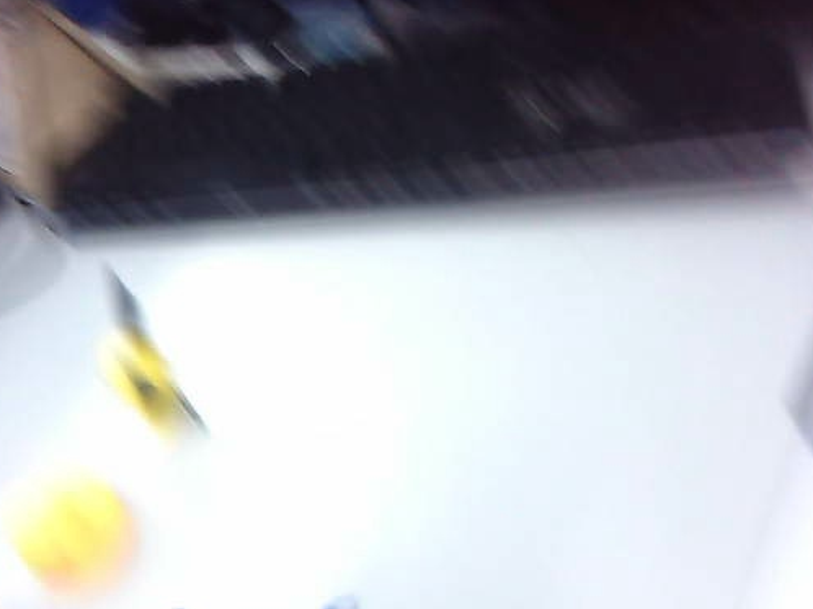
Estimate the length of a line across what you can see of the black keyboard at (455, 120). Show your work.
Real size ≈ 43.4 cm
Opposite edges: (85, 153), (799, 91)
Size in pixels = sqrt((799 - 85)^2 + (153 - 91)^2) = 717 px
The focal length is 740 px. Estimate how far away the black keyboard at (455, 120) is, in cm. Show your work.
Depth = focal length * real size / size in pixels = 740 * 43.4 / 717 = 44.8 cm
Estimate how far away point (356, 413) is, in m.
0.343
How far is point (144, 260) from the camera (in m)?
0.475
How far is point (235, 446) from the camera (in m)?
0.349
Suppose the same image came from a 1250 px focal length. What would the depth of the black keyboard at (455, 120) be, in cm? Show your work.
Depth = focal length * real size / size in pixels = 1250 * 43.4 / 717 = 75.7 cm
